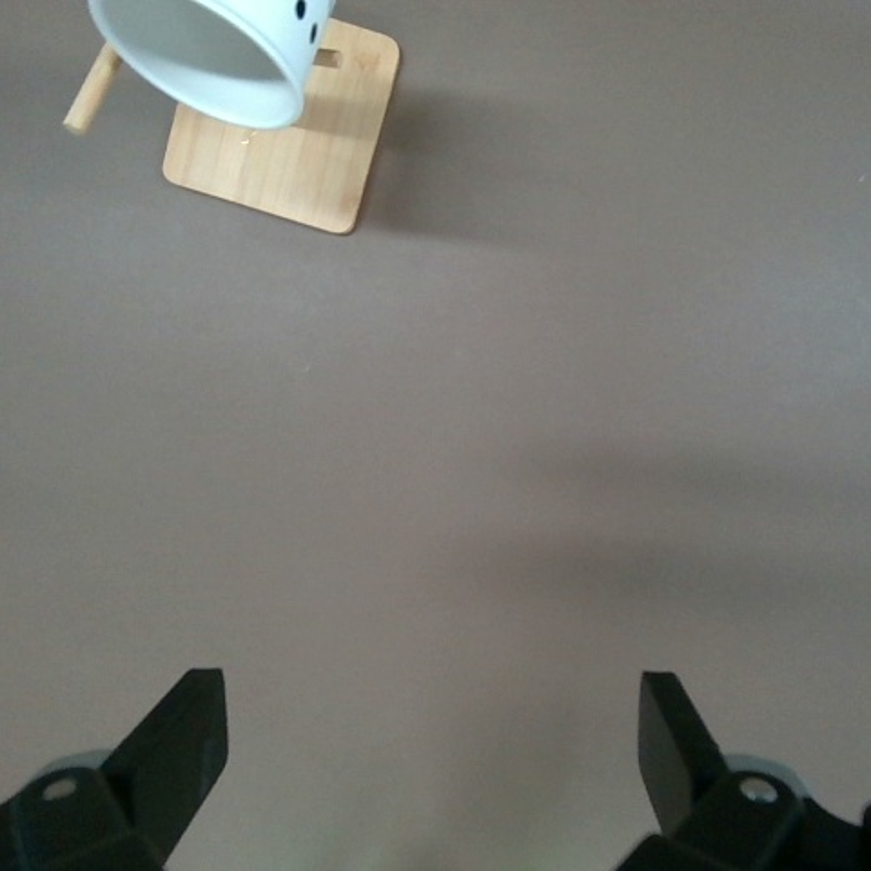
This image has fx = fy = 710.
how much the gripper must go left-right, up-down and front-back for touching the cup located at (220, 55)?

Looks like 4.6 inches left, 9.4 inches up and 8.0 inches forward.

